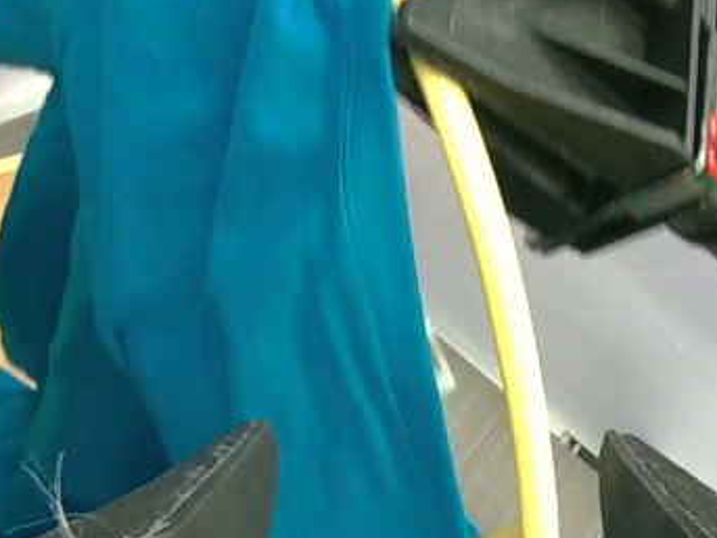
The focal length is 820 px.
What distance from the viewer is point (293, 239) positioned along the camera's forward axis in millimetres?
229

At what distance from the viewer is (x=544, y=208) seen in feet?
0.75

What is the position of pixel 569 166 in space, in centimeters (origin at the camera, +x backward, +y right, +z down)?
(-21.6, 5.6, -2.7)

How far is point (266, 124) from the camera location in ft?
0.71

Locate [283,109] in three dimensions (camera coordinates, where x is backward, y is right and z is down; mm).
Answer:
(-213, -18, -39)

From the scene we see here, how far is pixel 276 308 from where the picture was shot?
0.780ft

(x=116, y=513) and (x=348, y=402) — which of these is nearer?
(x=116, y=513)

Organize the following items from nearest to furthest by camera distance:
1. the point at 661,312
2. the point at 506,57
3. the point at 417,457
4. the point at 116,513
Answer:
the point at 116,513, the point at 506,57, the point at 417,457, the point at 661,312

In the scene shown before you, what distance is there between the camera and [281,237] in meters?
0.23

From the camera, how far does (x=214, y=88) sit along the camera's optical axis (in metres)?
0.24

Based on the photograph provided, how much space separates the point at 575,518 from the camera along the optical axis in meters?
0.77

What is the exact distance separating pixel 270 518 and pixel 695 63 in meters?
0.16

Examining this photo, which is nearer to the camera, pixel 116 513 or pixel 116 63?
pixel 116 513

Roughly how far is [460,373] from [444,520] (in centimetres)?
63.3

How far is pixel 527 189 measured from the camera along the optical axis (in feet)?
0.73

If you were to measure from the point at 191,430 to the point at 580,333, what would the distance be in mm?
615

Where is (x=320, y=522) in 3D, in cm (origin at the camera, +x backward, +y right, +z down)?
(-24.1, -1.1, 7.5)

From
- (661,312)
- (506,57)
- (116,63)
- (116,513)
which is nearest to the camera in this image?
(116,513)

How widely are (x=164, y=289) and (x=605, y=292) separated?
0.60m

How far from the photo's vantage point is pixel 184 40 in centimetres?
24.1

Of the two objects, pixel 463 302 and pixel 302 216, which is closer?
pixel 302 216

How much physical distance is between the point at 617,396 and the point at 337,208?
702 millimetres

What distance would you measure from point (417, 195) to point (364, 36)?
67.2 cm
